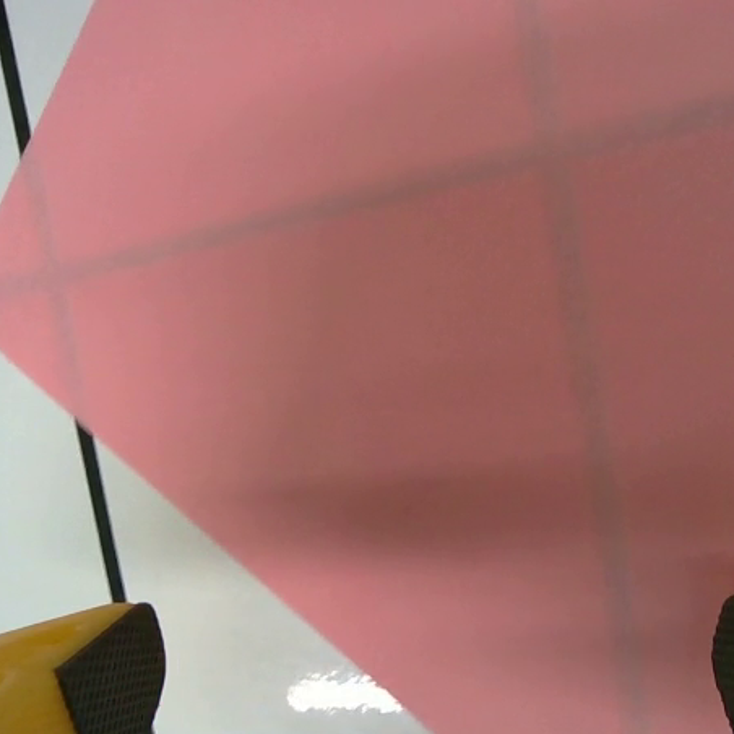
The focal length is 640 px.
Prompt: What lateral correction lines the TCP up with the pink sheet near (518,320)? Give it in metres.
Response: 0.013 metres right

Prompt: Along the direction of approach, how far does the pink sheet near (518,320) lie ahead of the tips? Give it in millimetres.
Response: 31 millimetres

